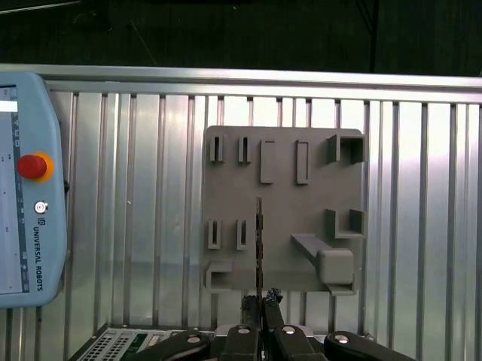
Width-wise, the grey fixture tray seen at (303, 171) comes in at 20.2 cm.
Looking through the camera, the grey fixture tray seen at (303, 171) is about 38.7 cm away.
